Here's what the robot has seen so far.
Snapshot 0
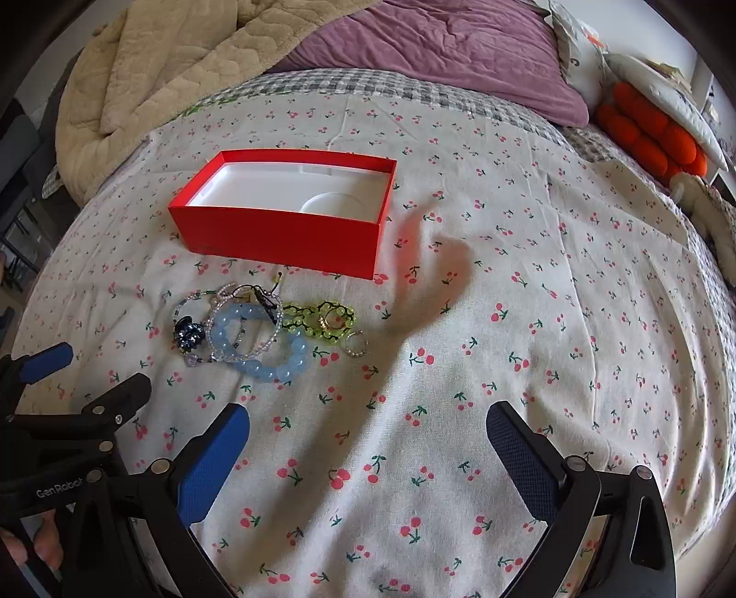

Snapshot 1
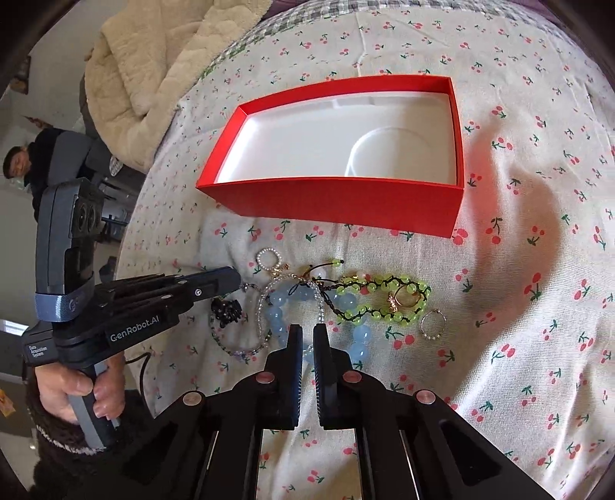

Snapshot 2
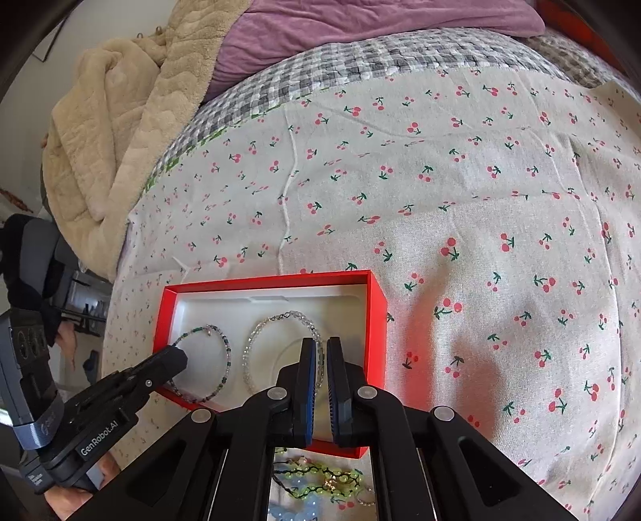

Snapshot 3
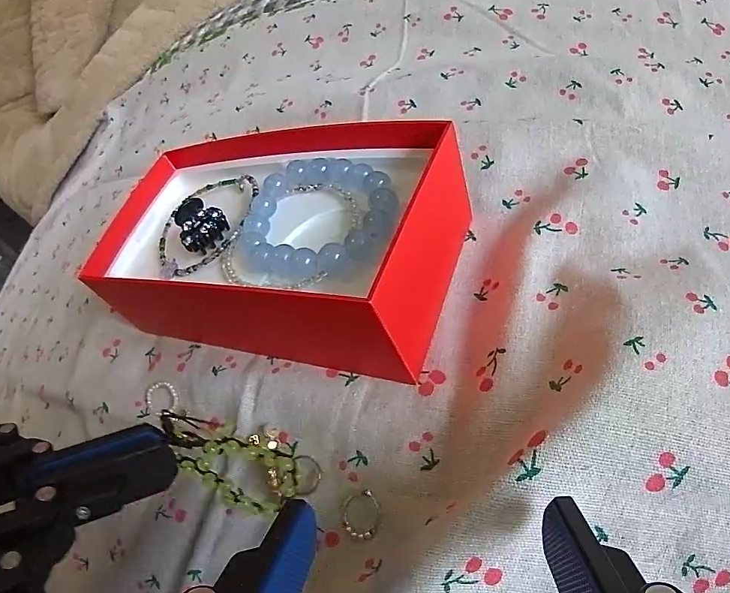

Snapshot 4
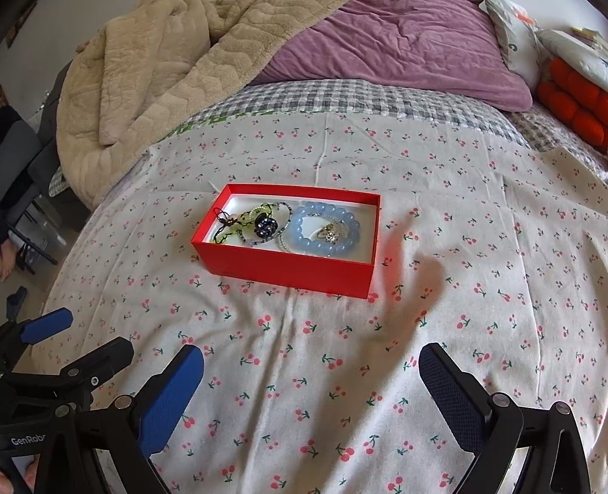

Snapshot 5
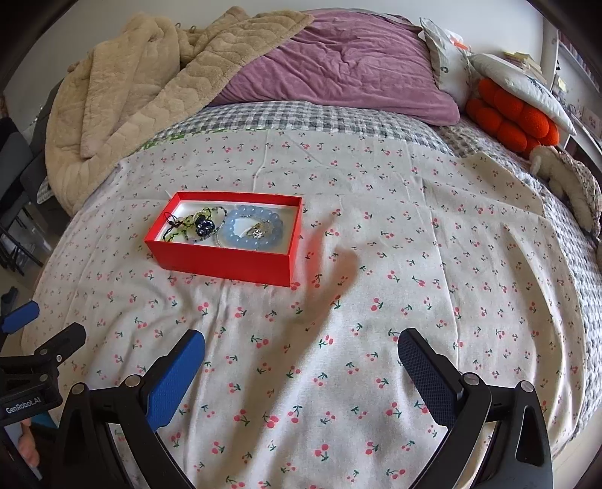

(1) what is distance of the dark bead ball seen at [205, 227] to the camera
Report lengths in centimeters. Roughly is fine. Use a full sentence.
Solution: As far as I can tell, the dark bead ball seen at [205, 227] is 25 centimeters from the camera.
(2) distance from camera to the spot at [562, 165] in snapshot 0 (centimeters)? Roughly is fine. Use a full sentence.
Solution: In camera coordinates, the spot at [562, 165] in snapshot 0 has a depth of 31 centimeters.
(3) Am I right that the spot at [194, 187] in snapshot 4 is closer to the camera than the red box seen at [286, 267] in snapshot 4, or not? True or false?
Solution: False.
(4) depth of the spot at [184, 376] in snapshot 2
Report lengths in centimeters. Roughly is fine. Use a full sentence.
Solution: The photo places the spot at [184, 376] in snapshot 2 at a depth of 17 centimeters.
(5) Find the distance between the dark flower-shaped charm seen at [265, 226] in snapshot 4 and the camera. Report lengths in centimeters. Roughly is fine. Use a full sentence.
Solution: The dark flower-shaped charm seen at [265, 226] in snapshot 4 sits 25 centimeters from the camera.
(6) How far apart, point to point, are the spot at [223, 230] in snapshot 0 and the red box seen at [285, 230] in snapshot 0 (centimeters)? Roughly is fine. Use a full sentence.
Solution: Going straight from the spot at [223, 230] in snapshot 0 to the red box seen at [285, 230] in snapshot 0 covers 6 centimeters.
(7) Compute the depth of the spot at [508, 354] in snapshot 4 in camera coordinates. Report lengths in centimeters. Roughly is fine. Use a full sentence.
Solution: The scene depth at the spot at [508, 354] in snapshot 4 is 17 centimeters.
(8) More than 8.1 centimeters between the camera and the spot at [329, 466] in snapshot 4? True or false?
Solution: True.
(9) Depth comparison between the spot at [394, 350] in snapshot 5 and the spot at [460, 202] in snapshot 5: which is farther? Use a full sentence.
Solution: Between the spot at [394, 350] in snapshot 5 and the spot at [460, 202] in snapshot 5, the greater distance from the camera belongs to the spot at [460, 202] in snapshot 5.
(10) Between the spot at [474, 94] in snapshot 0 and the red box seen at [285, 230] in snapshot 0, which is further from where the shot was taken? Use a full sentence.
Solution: Of the red box seen at [285, 230] in snapshot 0 and the spot at [474, 94] in snapshot 0, the more distant from the viewpoint is the spot at [474, 94] in snapshot 0.
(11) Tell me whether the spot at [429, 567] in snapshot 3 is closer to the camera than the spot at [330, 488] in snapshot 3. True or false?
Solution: True.
